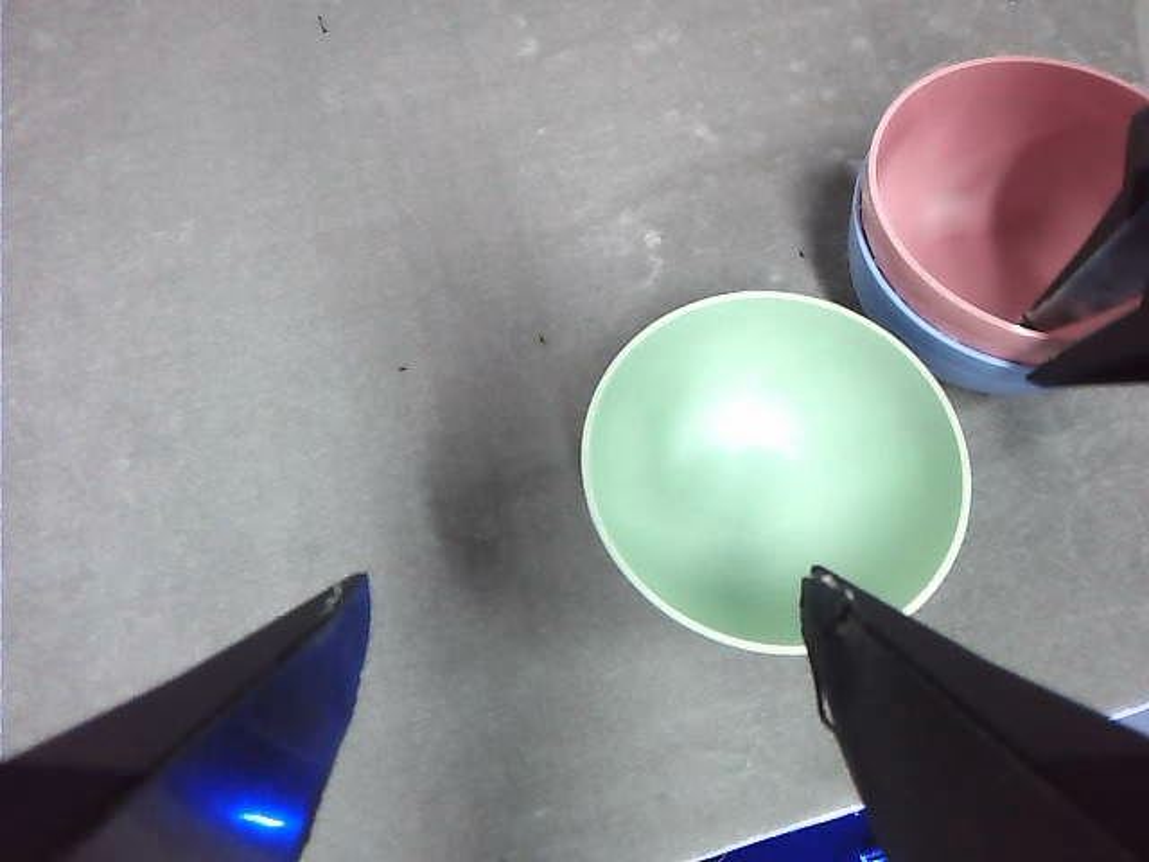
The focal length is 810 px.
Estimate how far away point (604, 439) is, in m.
0.342
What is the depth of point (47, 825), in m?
0.064
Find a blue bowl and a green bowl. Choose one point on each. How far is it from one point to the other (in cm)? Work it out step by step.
Blue bowl: at (963, 367), depth ≈ 35.0 cm
Green bowl: at (767, 439), depth ≈ 39.0 cm
Difference across the image ≈ 8.1 cm
Depth difference = 39.0 - 35.0 = 4.0 cm
Total distance = √(difference across the image² + depth difference²) = √(8.1² + 4.0²) = 9.0 cm
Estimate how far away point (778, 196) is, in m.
0.458
